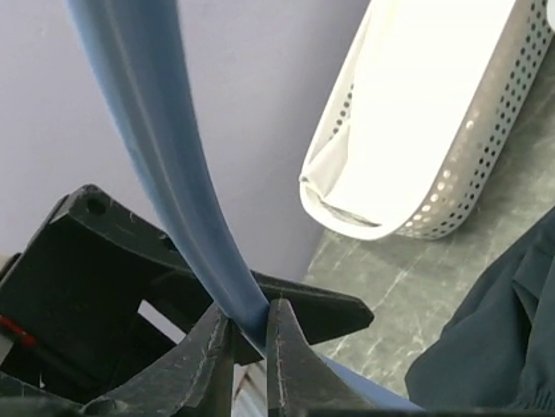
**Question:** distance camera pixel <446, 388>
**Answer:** 40.8cm.

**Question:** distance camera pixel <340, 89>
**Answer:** 65.8cm.

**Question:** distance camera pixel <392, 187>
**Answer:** 55.6cm.

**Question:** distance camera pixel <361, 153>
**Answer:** 62.2cm.

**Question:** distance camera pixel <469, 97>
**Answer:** 45.1cm.

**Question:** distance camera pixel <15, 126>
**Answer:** 59.2cm.

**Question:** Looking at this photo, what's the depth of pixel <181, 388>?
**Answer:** 8.1cm.

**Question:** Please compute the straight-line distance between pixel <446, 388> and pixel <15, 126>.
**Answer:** 52.6cm.

